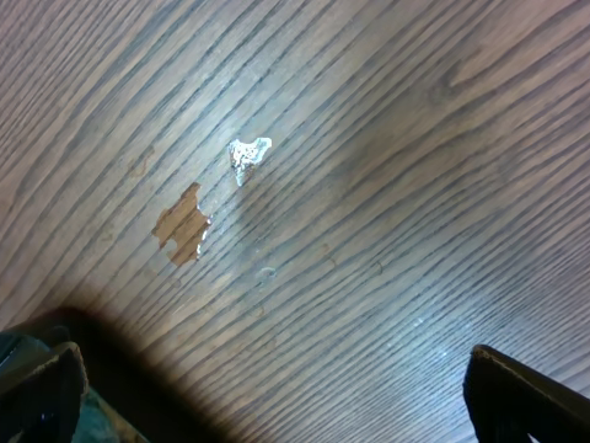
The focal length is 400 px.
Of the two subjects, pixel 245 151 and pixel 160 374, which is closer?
pixel 245 151

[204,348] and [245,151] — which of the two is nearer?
[245,151]

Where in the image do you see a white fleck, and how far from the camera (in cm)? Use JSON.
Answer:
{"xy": [250, 153], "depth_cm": 20.7}

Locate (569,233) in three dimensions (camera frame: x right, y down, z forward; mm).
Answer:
(139, 6, 209)

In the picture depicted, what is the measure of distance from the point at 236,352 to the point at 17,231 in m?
0.15

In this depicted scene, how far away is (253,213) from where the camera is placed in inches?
8.44

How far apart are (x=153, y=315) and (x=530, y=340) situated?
8.40 inches

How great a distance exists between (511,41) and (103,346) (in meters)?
0.27

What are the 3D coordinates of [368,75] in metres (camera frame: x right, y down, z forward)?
(0.035, -0.071, 0.195)

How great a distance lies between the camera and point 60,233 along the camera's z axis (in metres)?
0.22

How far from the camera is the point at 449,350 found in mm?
228

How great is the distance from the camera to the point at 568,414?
65 mm

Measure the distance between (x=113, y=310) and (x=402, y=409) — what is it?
18.1 centimetres

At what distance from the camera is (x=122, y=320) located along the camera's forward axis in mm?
235

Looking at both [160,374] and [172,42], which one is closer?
[172,42]

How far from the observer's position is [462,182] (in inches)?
8.08

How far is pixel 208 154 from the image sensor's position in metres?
0.21

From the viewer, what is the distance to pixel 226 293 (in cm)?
22.6
